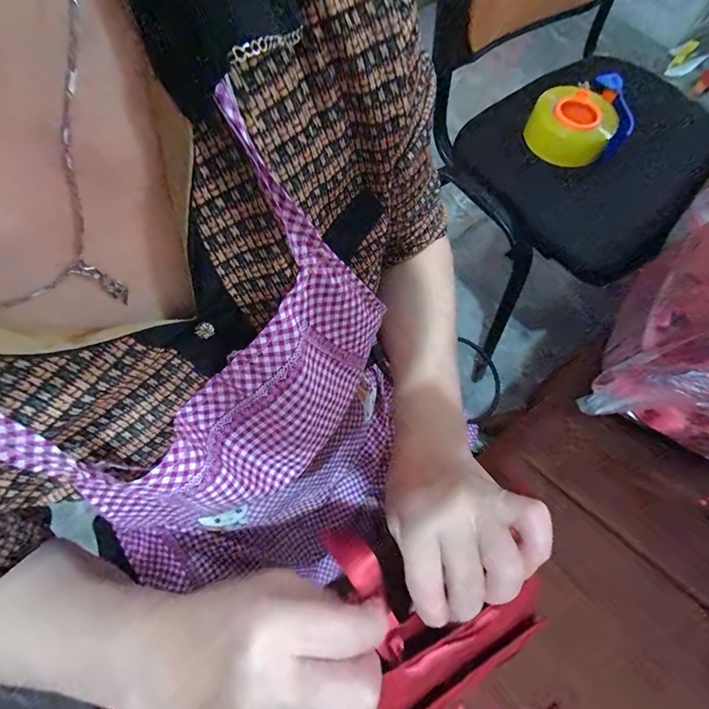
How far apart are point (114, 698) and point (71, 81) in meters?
0.283

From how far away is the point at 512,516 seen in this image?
21.2cm

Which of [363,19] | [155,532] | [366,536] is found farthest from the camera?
[366,536]

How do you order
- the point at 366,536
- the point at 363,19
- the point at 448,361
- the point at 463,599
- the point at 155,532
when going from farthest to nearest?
1. the point at 366,536
2. the point at 155,532
3. the point at 448,361
4. the point at 463,599
5. the point at 363,19

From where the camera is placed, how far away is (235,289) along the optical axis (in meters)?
0.197

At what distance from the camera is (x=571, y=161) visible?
57.4 cm

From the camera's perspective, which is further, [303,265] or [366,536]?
[366,536]

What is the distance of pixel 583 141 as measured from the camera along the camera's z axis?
1.902 feet

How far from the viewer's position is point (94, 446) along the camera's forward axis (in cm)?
20.3

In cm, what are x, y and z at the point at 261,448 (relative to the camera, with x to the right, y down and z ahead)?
(-6.3, 6.3, 24.7)

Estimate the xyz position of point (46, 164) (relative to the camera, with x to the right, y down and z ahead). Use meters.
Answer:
(-0.102, -0.063, 0.121)

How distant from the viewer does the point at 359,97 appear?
6.87 inches

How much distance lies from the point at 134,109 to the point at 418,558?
244 millimetres

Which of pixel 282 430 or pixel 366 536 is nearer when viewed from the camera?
pixel 282 430

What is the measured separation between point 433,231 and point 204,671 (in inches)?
12.92

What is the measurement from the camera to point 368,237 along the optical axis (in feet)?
0.795

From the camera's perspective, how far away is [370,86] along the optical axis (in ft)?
0.566

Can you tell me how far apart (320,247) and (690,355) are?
0.294 m

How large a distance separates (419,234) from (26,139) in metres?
0.252

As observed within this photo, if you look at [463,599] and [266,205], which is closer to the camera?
[266,205]

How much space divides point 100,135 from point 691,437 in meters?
0.447

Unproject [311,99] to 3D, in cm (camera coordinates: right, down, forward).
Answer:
(-2.0, -12.0, 17.1)

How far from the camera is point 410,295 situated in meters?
0.321
